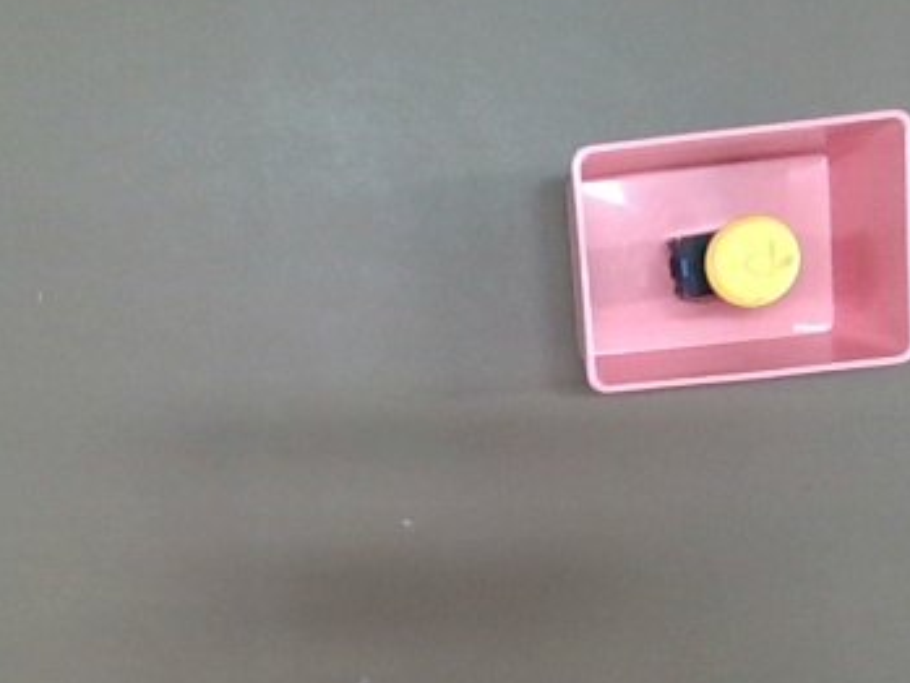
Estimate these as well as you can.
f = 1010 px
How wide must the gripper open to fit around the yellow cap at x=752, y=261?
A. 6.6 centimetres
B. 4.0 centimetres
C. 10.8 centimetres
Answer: B
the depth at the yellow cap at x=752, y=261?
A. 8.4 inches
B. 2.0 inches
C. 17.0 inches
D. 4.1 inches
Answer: C
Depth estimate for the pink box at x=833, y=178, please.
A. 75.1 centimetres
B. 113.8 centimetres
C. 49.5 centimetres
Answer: C
